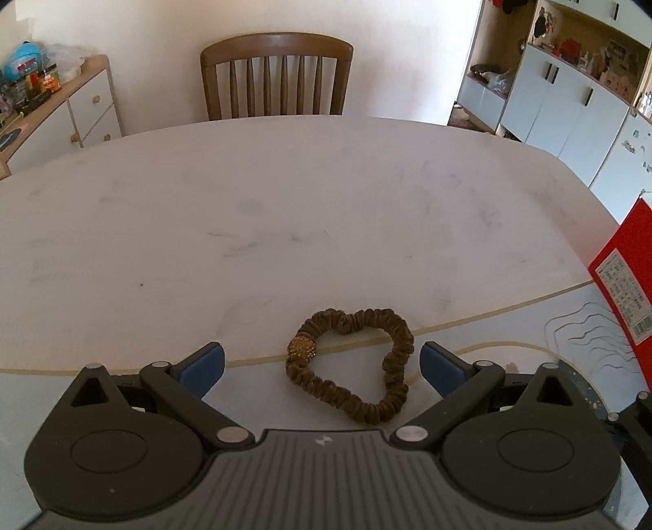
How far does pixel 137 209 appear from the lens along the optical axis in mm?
230

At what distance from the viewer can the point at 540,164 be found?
14.88 inches

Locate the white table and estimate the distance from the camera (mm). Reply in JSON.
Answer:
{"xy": [285, 204], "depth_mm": 245}

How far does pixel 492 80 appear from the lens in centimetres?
192.7

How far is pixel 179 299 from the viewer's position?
0.602 ft

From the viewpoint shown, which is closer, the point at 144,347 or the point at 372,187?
the point at 144,347

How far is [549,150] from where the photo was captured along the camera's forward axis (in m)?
1.618

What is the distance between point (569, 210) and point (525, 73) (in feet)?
7.333

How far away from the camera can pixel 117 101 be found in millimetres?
723

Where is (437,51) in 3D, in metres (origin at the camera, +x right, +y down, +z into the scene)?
(0.421, -0.815, 0.851)

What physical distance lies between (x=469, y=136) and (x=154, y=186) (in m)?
0.414

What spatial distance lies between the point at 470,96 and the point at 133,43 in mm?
2714

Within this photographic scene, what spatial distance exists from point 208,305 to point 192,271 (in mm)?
31

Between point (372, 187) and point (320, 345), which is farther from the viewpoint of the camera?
point (372, 187)

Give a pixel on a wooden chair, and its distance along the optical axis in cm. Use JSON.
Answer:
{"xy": [277, 45], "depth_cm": 69.8}

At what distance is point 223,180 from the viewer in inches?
10.21

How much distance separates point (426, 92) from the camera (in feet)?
3.265

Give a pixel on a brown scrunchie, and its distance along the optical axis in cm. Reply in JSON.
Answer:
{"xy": [350, 367], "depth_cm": 16.6}

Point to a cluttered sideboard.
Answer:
(61, 109)

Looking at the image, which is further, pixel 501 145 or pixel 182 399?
pixel 501 145

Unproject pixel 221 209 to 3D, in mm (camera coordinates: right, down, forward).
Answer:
(-83, -51, 236)

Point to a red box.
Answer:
(627, 278)
